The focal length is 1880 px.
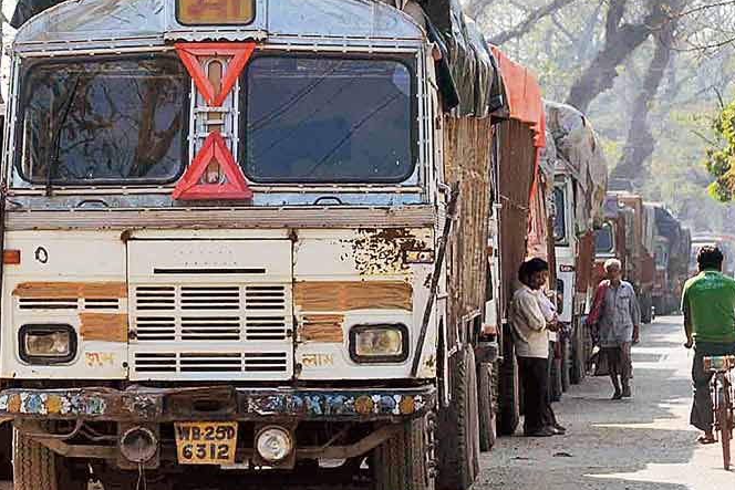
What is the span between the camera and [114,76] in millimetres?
9790

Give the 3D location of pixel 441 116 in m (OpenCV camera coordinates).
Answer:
(0.41, -0.71, 10.38)

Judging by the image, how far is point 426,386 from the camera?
9525 mm

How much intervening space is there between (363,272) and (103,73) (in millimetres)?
1753

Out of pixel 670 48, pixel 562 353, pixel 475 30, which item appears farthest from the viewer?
pixel 670 48

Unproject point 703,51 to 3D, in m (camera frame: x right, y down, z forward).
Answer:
(4.09, -2.36, 22.94)

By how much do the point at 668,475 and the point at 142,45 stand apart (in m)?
5.79

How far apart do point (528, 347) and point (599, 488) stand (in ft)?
13.8

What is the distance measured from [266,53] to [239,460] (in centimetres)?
211

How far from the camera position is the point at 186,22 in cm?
973

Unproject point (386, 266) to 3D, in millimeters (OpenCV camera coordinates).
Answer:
(97, 106, 9429)

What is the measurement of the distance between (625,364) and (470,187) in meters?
9.44

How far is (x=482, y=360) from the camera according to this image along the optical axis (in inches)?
544

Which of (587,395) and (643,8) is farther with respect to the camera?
(643,8)

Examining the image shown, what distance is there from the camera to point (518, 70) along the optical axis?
51.9 ft

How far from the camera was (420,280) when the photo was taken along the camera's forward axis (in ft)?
31.1

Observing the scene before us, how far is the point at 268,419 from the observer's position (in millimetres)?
9387

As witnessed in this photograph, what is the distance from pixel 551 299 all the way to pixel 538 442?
196 inches

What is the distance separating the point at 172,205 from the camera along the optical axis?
951 centimetres

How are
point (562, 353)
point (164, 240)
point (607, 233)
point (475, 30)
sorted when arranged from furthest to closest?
point (607, 233), point (562, 353), point (475, 30), point (164, 240)

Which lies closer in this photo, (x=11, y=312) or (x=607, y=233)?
(x=11, y=312)

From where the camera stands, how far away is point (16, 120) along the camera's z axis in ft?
32.1

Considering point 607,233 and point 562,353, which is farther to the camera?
point 607,233
